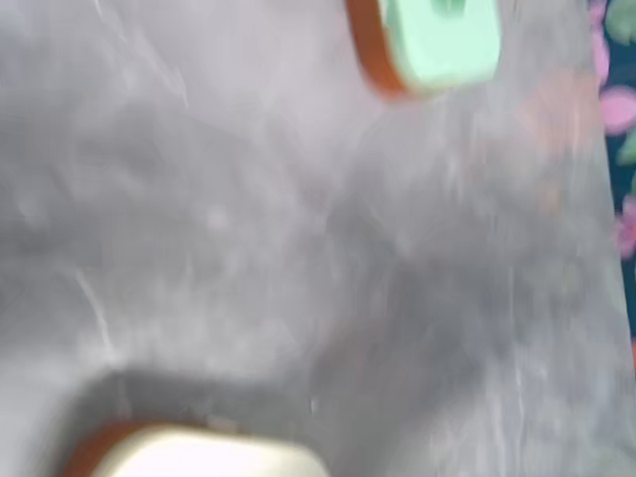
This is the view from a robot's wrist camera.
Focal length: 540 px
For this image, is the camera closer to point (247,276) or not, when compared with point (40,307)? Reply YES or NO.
NO
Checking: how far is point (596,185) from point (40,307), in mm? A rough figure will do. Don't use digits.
five hundred twenty millimetres
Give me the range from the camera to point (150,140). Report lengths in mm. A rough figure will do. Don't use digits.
one hundred eighty-eight millimetres
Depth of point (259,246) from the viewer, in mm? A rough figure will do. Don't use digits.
two hundred twenty-three millimetres
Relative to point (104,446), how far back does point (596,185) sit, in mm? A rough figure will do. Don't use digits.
three hundred ninety-four millimetres
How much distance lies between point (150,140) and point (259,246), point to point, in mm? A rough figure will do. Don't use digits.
sixty-two millimetres
